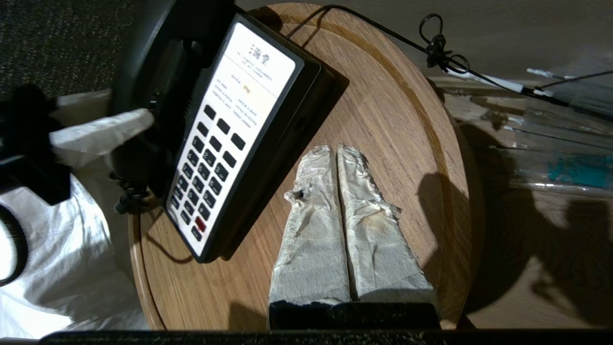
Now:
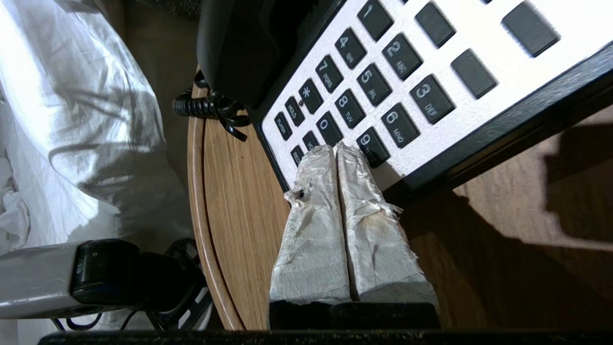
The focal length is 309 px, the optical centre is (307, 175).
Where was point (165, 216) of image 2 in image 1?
[118, 317]
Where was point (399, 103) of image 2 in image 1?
[215, 177]
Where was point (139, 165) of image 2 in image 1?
[91, 270]
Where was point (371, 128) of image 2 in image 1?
[209, 191]
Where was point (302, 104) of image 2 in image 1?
[183, 188]
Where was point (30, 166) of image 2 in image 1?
out of view
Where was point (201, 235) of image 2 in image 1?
[144, 299]
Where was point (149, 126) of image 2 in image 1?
[97, 236]
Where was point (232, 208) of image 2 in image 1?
[164, 270]
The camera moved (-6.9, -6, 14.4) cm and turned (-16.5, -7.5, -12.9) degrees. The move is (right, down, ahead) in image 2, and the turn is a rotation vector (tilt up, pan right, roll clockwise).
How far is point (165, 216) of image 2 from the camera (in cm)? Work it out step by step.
Same point in image 1: (118, 317)
Lens distortion: small
With the camera's turn undone = (118, 317) rotated by (16.5, 7.5, 12.9) degrees = (166, 180)
Parallax in y = 180 − 216 = -36 px
Pixels from centre = 180 − 175 = 5 px
Depth = (focal length × move down − pixels from centre × move ahead) ÷ parallax = (309 × (-6) − 5 × 14.4) ÷ (-36) = (-1854 − 72) ÷ (-36) = -1926 ÷ (-36) = 53.5 cm
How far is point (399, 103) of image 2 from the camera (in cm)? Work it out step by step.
Same point in image 1: (215, 177)
Lens distortion: small
With the camera's turn undone = (215, 177) rotated by (16.5, 7.5, 12.9) degrees = (266, 71)
Parallax in x = 266 − 399 = -133 px
Pixels from centre = 266 − 307 = -41 px
Depth = (focal length × move right − pixels from centre × move ahead) ÷ parallax = (309 × (-6.9) − (-41) × 14.4) ÷ (-133) = (-2132.1 − (-590.4)) ÷ (-133) = -1541.7 ÷ (-133) = 11.6 cm
